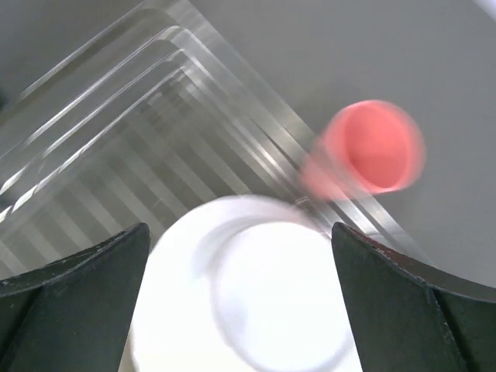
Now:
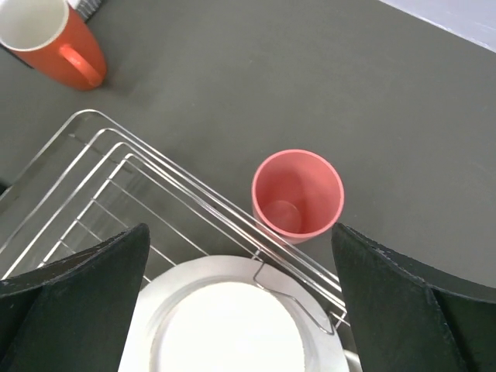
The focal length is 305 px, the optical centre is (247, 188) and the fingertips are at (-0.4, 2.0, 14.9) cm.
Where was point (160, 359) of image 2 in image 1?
[219, 298]
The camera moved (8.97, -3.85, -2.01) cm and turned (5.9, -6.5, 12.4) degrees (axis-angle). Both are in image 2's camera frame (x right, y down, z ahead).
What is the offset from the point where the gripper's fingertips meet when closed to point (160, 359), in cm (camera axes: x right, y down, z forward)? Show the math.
Match in image 1: (219, 298)
Lens distortion: small
Corrected for the turn = (219, 298) rotated by (-5.9, 6.5, -12.4) degrees = (282, 335)
Shift in x = 282 - 160 = 122 px
Pixels from centre = 282 - 247 = 35 px
Depth = (focal length · move right - pixels from centre · move ahead) / shift = (305 · 8.97 - 35 · (-2.01)) / 122 = (2735.85 - (-70.35)) / 122 = 2806.2 / 122 = 23.0 cm
Right of the camera ≈ -6.7 cm
Down from the camera ≈ 13.1 cm
From the fingertips = (right, down, depth) - fingertips = (-6.7, 13.1, 23.0) - (-0.4, 2.0, 14.9) = (-6.3, 11.1, 8.1) cm
Is that point where the fingertips would close? no
